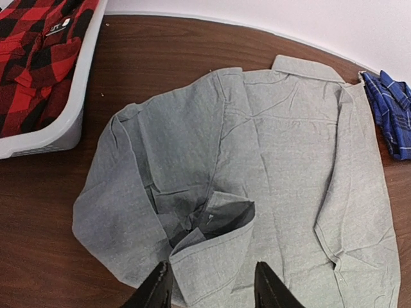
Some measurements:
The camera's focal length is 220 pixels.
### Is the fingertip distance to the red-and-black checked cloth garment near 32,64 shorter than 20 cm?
nope

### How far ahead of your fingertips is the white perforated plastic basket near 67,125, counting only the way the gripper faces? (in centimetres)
6.6 cm

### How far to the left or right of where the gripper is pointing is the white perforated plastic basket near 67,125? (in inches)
4.1 in to the left

